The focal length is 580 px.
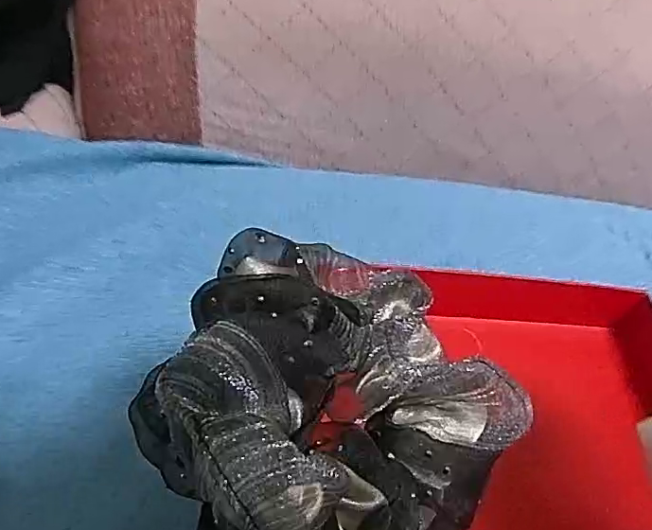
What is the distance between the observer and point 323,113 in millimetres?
407

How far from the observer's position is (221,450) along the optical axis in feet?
0.325

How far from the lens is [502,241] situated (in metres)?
0.386

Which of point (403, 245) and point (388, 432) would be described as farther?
point (403, 245)

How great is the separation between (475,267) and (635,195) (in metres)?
0.220

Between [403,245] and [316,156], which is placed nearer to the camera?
[403,245]

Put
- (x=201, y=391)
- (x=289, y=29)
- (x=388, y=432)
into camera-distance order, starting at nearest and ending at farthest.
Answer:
1. (x=201, y=391)
2. (x=388, y=432)
3. (x=289, y=29)

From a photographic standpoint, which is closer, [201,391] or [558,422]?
[201,391]

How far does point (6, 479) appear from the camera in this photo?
211mm

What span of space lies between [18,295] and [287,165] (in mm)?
218

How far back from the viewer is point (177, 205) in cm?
35.7

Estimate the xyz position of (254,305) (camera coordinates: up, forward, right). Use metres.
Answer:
(-0.009, 0.126, -0.016)

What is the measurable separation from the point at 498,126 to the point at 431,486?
0.352m

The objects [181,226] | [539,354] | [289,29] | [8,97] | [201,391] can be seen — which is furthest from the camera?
[8,97]

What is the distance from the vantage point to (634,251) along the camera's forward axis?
0.399 meters

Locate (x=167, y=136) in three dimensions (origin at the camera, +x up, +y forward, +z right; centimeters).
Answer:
(9.6, 40.8, -11.2)

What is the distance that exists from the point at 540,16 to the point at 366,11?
5.13 inches

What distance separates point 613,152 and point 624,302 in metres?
0.183

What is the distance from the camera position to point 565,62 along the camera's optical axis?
0.397 meters

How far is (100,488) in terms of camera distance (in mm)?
218

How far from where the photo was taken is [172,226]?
342mm

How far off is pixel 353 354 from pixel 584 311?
0.236 metres

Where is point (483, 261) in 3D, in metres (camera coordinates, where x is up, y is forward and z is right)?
(0.004, 0.364, 0.100)
